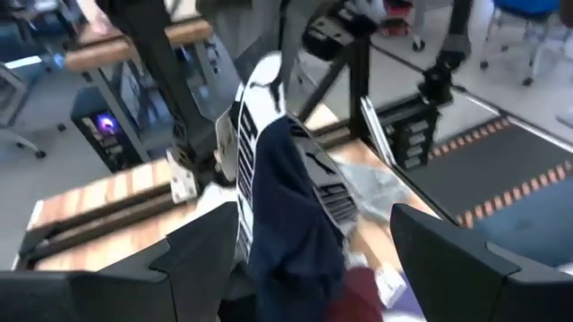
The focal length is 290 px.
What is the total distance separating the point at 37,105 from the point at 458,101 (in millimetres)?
3932

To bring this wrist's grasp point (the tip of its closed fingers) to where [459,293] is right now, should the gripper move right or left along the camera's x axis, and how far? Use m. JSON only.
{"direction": "right", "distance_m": 0.031}

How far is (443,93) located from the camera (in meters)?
0.714

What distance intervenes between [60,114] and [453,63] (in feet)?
10.876

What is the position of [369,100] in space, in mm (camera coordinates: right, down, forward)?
(173, -137, 627)

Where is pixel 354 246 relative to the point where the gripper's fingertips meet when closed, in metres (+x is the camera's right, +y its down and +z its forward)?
(0.100, 0.121, 0.381)

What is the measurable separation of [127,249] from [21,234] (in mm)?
1775

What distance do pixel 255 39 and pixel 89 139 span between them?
2.149 m

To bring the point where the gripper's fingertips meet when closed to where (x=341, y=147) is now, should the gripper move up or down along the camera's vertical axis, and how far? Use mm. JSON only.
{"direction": "up", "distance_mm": 58}

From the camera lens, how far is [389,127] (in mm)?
719

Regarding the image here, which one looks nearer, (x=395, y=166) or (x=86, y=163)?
(x=395, y=166)

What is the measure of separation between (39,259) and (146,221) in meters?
0.202

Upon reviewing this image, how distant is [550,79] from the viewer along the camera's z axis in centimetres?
215.8

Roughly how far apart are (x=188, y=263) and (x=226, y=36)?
149 mm

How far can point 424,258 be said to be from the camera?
0.083 meters

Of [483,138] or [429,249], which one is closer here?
[429,249]

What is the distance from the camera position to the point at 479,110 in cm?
200.4

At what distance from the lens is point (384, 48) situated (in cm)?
293.9

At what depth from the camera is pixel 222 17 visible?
0.174 meters

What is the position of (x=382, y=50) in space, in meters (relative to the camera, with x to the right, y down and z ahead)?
(0.944, -1.144, 2.914)

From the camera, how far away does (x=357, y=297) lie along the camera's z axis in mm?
328

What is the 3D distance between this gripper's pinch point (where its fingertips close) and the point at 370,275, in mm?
291

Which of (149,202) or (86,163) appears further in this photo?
(86,163)

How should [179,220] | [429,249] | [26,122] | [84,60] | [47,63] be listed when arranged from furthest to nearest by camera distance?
[47,63] > [26,122] > [84,60] > [179,220] > [429,249]

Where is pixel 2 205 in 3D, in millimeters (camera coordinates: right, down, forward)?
(-1943, 282, 1944)

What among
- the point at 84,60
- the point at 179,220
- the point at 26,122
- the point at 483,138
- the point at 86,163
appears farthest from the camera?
the point at 26,122

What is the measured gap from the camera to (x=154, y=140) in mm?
1986
